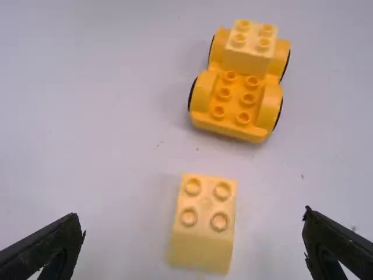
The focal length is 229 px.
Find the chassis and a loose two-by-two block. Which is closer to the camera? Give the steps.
Chassis: pixel (236, 99), depth: about 15.4 cm
Loose two-by-two block: pixel (204, 224), depth: about 11.8 cm
Comparison: 11.8 < 15.4
Closer to the camera: loose two-by-two block
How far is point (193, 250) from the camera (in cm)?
11.8
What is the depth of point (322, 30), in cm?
22.0
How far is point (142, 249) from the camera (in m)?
0.131
